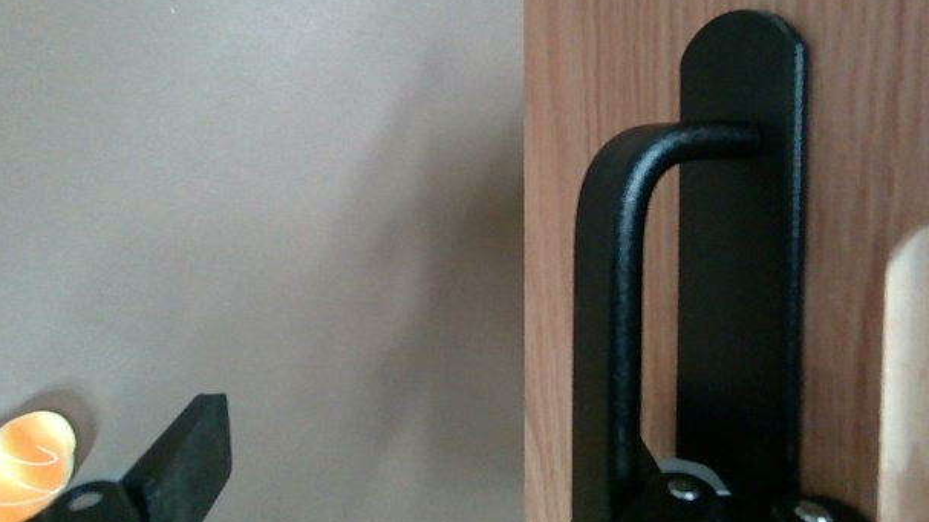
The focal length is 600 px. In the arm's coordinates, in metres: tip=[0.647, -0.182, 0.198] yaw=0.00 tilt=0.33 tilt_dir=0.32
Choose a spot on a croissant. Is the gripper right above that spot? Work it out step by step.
Croissant: at (13, 472)
Going straight down, the gripper lands at: (319, 254)
Offset right in the picture ≈ -0.149 m
Offset up in the picture ≈ -0.092 m
Picture right, in the arm's axes = (cos(yaw), sin(yaw)) = (cos(0.00), sin(0.00)) = (1.000, 0.000)
Picture up, in the arm's axes = (-sin(yaw), cos(yaw)) = (0.000, 1.000)
Move = offset right · picture right + offset up · picture up = -0.149 · (1.000, 0.000) + (-0.092) · (0.000, 1.000) = (-0.149, -0.092) m
Target = tip + move = (0.647, -0.182) + (-0.149, -0.092) = (0.498, -0.274) m
Length of the move = √((-0.149)² + (-0.092)²) = 0.175 m
Lined up (within 0.02 m)? 0.175 ≥ 0.02, so no
